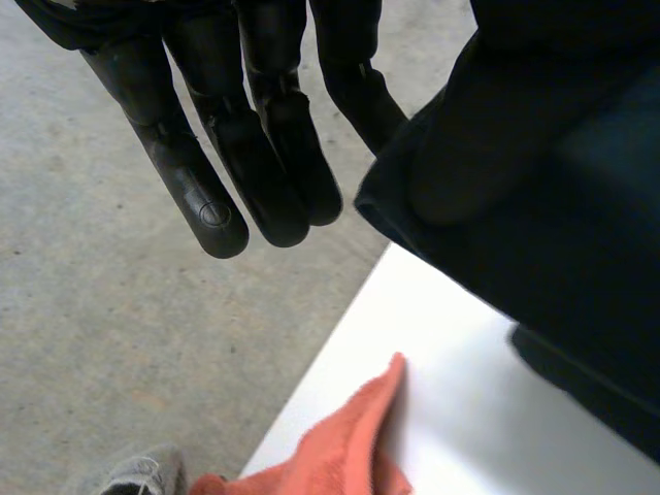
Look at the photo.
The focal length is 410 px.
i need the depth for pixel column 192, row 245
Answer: about 20.4 in
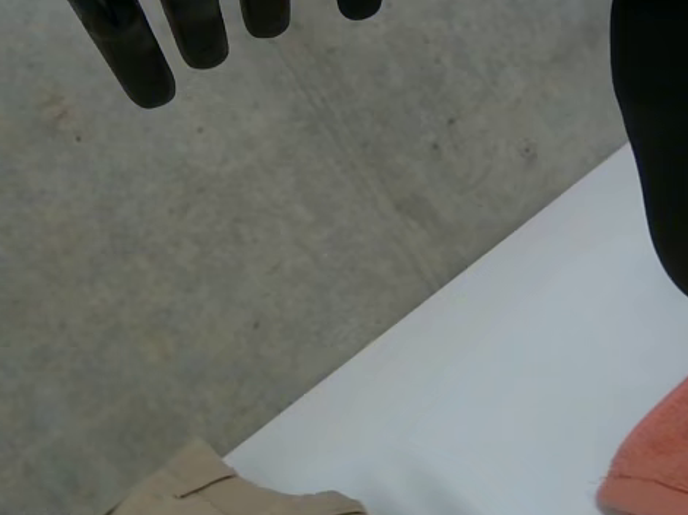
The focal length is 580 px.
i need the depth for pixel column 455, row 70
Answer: about 28.5 in
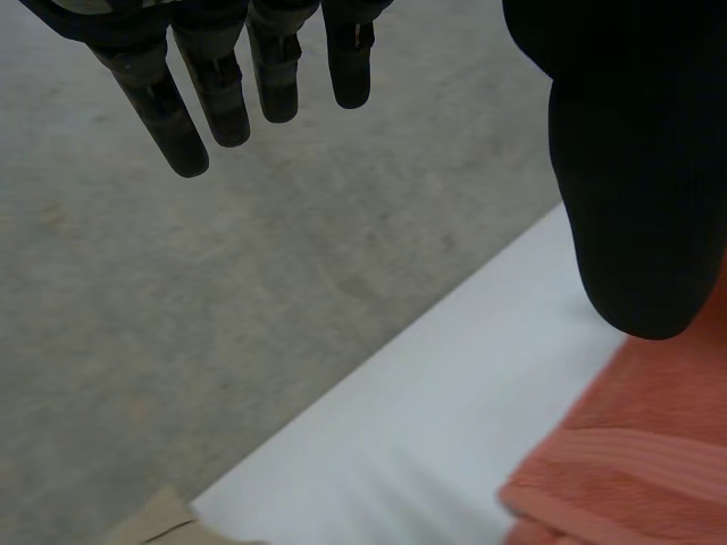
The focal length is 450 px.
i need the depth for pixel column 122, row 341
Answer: about 23.0 in
